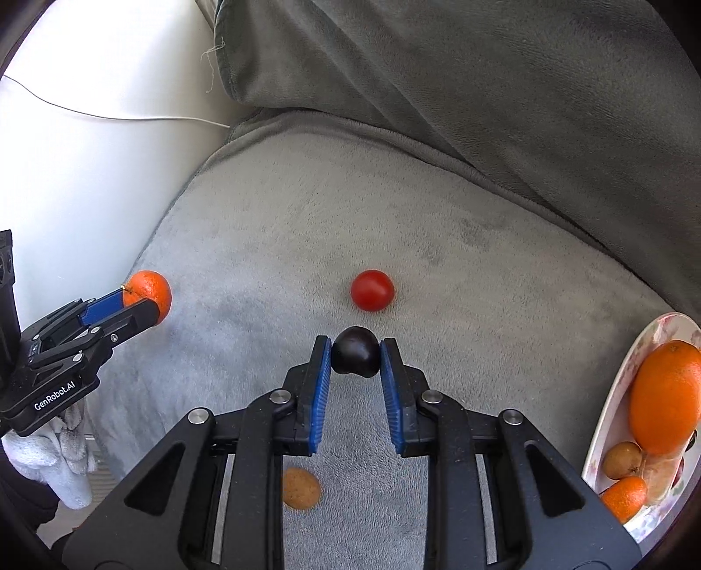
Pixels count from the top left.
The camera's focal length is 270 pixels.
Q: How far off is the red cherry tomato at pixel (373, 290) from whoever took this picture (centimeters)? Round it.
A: Around 15 cm.
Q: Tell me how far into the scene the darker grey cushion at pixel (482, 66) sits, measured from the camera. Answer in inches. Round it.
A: Around 4 in.
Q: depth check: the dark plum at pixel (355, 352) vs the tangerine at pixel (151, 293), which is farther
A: The tangerine.
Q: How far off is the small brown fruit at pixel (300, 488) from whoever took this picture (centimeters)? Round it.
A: Around 11 cm.
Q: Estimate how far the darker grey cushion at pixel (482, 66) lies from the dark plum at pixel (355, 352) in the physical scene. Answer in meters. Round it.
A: Around 0.16 m.
